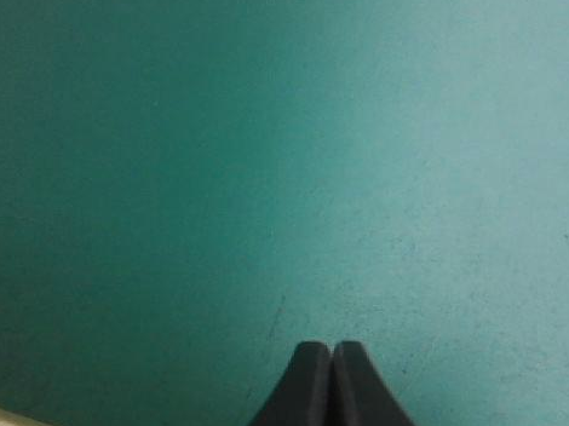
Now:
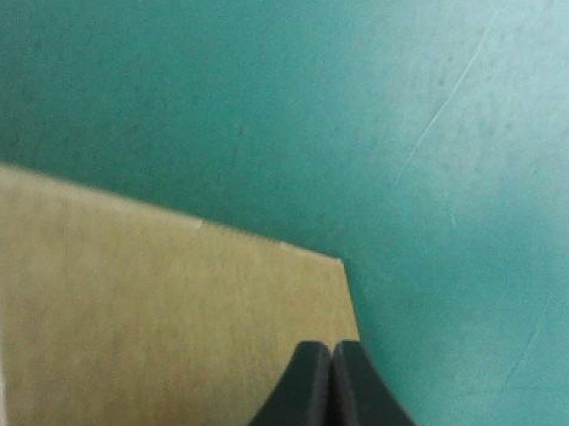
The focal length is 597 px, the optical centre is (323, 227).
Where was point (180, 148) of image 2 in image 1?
[194, 405]
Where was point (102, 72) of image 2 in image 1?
[136, 337]
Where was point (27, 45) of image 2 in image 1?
[74, 309]
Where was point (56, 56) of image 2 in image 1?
[98, 320]
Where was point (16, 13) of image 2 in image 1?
[69, 283]
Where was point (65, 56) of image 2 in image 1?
[107, 321]
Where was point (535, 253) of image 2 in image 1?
out of view
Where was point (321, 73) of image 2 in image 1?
hidden
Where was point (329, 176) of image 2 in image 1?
out of view
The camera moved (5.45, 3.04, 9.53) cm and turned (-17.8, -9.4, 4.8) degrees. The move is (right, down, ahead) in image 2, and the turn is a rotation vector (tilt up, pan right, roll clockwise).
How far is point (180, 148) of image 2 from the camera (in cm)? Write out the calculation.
In image 1: (194, 405)
Lens distortion: small
Without the rotation = (194, 405) rotated by (17.8, 9.4, -4.8) degrees = (305, 218)
Disparity in x = 305 − 180 = 125 px
Pixels from centre = 305 − 323 = -18 px
Depth = (focal length × move right − pixels from centre × move ahead) ÷ disparity = (597 × 5.45 − (-18) × 9.53) ÷ 125 = (3253.65 − (-171.54)) ÷ 125 = 3425.19 ÷ 125 = 27.4 cm
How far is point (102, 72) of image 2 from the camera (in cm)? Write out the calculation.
In image 1: (136, 337)
Lens distortion: small
Without the rotation = (136, 337) rotated by (17.8, 9.4, -4.8) degrees = (243, 160)
Disparity in x = 243 − 102 = 141 px
Pixels from centre = 243 − 323 = -80 px
Depth = (focal length × move right − pixels from centre × move ahead) ÷ disparity = (597 × 5.45 − (-80) × 9.53) ÷ 141 = (3253.65 − (-762.4)) ÷ 141 = 4016.05 ÷ 141 = 28.5 cm
